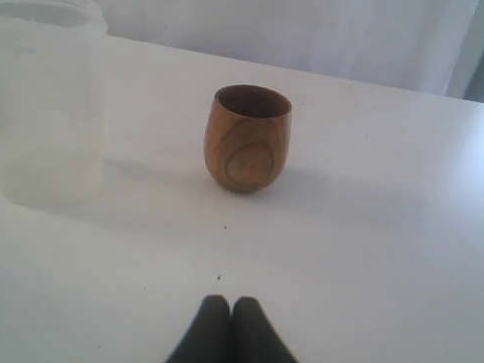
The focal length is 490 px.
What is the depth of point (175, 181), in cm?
44.4
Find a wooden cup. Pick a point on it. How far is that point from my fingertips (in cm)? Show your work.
Where the fingertips would meet: at (232, 352), depth ~ 12.0 cm
Wooden cup: at (248, 138), depth ~ 38.8 cm
Ahead = object depth - fingertip depth = 38.8 - 12.0 = 26.8 cm
Right of the fingertips ~ 1.6 cm
Down from the fingertips ~ -9.4 cm
Straight-line distance = sqrt(ahead**2 + right**2 + down**2) = sqrt(26.8**2 + 1.6**2 + (-9.4)**2) = 28.4 cm
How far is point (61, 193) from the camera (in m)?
0.389
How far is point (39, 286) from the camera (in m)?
0.325
